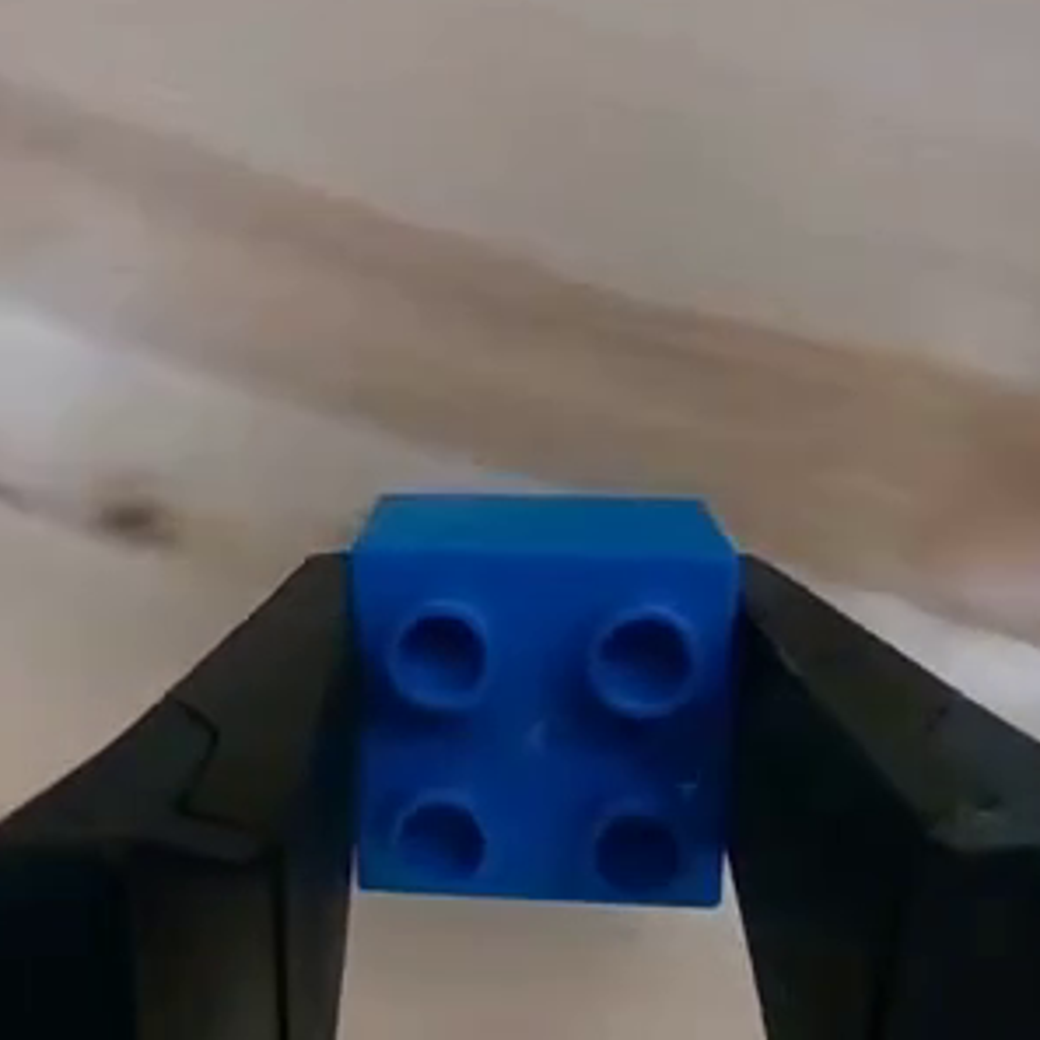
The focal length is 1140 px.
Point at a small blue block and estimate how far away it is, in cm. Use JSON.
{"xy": [544, 698], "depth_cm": 8.8}
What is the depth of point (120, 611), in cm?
10.8
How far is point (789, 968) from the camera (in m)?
0.079
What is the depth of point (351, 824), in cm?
9.2
